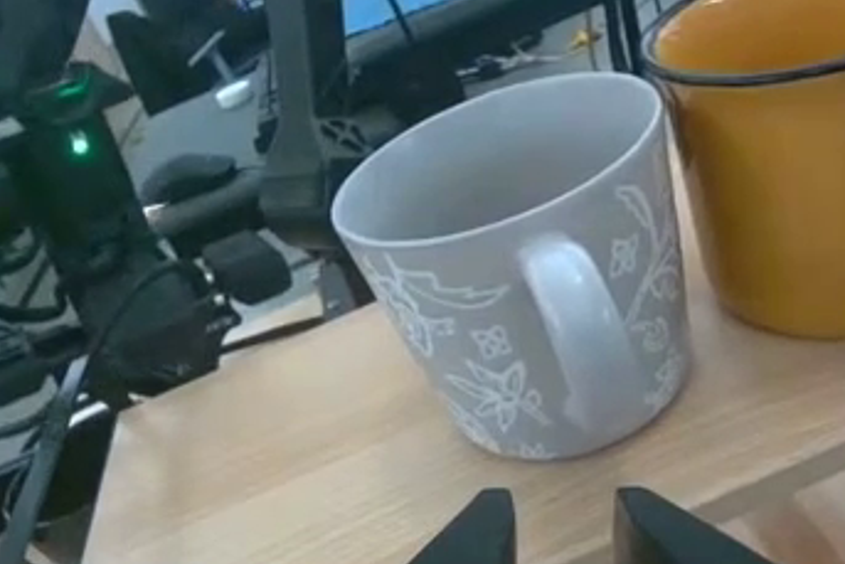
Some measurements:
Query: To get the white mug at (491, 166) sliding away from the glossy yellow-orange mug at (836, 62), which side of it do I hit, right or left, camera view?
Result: right
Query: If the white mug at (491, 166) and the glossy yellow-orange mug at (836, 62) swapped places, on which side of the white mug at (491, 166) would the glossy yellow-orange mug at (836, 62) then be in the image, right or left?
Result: left
